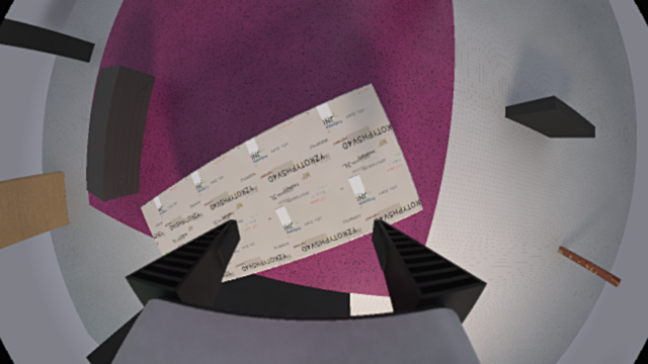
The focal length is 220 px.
In the wrist camera image, what side-to-side and up-down translation aligns the tool tip with the block near (118, 132)? Answer in a sentence.
The horizontal and vertical correction to target the block near (118, 132) is 24.7 cm to the left and 6.1 cm up.
How far must I push the gripper forward so the fingertips line up with the block near (118, 132)? Answer in a sentence.
The gripper's remaining advance to be level with the block near (118, 132) is 9.8 cm.
